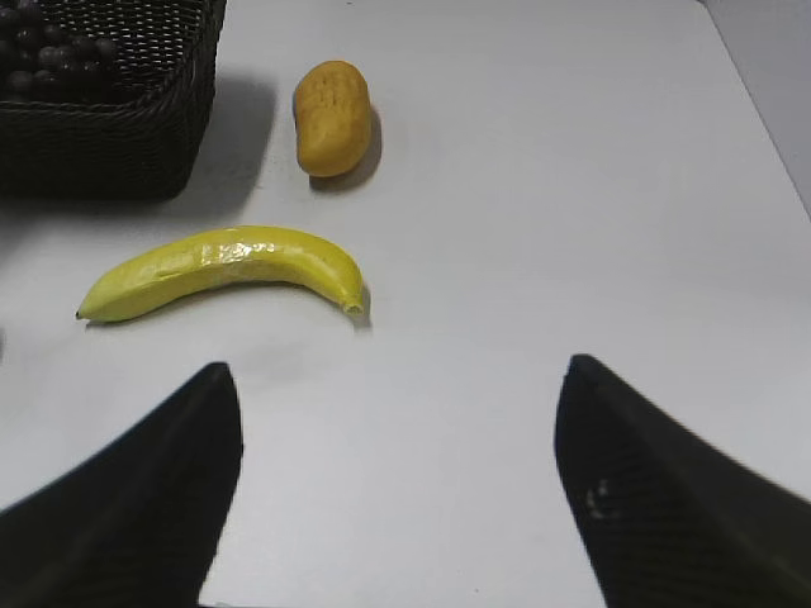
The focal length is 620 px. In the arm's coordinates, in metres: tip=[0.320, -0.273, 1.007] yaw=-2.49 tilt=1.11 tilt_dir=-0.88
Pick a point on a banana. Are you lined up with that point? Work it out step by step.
Banana: at (223, 271)
Spot straight below the gripper: below the image
Offset right in the image ≈ -0.131 m
Offset up in the image ≈ 0.214 m
Image right, in the arm's axes = (cos(yaw), sin(yaw)) = (cos(-2.49), sin(-2.49)) = (-0.795, -0.606)
Image up, in the arm's axes = (-sin(yaw), cos(yaw)) = (0.606, -0.795)
Move = offset right × image right + offset up × image up = -0.131 × (-0.795, -0.606) + 0.214 × (0.606, -0.795) = (0.234, -0.091) m
Target = tip + move = (0.320, -0.273) + (0.234, -0.091) = (0.554, -0.364) m
Distance to move = √(0.234² + (-0.091)²) = 0.251 m
Lined up (within 0.02 m)? 0.251 ≥ 0.02, so no
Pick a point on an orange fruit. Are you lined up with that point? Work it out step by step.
Orange fruit: at (333, 117)
Spot straight below the gripper: below the image
Offset right in the image ≈ -0.061 m
Offset up in the image ≈ 0.349 m
Image right, in the arm's axes = (cos(yaw), sin(yaw)) = (cos(-2.49), sin(-2.49)) = (-0.795, -0.606)
Image up, in the arm's axes = (-sin(yaw), cos(yaw)) = (0.606, -0.795)
Move = offset right × image right + offset up × image up = -0.061 × (-0.795, -0.606) + 0.349 × (0.606, -0.795) = (0.260, -0.240) m
Target = tip + move = (0.320, -0.273) + (0.260, -0.240) = (0.580, -0.513) m
Distance to move = √(0.260² + (-0.240)²) = 0.354 m
Lined up (within 0.02 m)? 0.354 ≥ 0.02, so no
